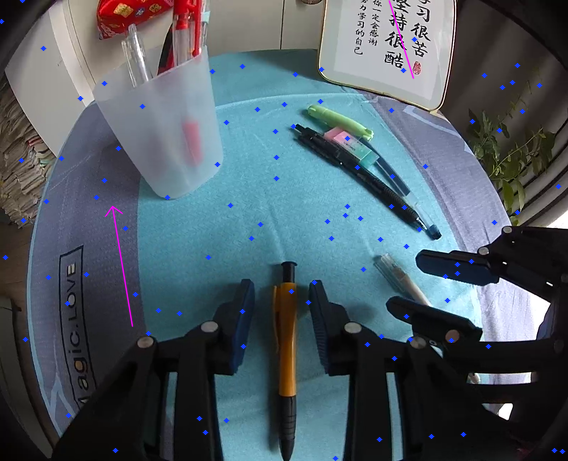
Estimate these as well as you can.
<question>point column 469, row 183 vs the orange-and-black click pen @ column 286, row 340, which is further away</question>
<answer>point column 469, row 183</answer>
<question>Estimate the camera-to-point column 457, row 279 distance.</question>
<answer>roughly 10.5 cm</answer>
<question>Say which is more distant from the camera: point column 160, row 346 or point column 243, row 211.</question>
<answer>point column 243, row 211</answer>
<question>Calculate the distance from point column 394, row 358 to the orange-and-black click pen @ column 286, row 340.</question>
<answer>roughly 6.5 cm</answer>
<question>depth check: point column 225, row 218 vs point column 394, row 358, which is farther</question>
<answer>point column 225, row 218</answer>
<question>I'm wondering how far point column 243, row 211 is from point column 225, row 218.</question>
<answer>roughly 1.3 cm</answer>
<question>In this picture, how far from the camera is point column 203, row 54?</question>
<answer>roughly 7.9 cm</answer>
